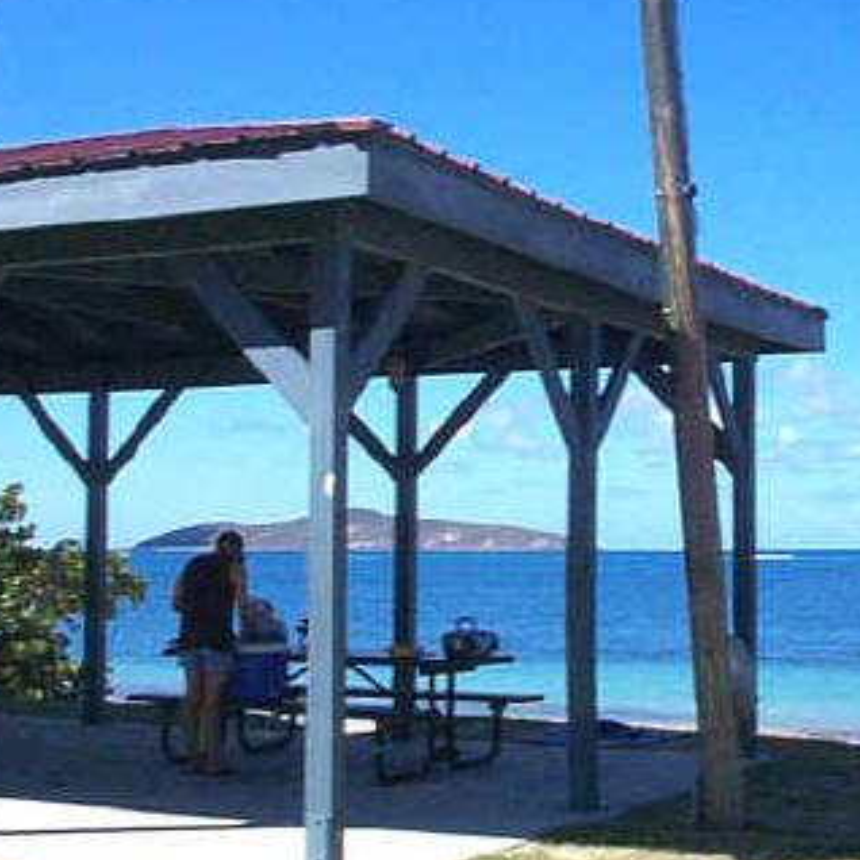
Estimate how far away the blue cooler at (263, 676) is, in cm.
962.5
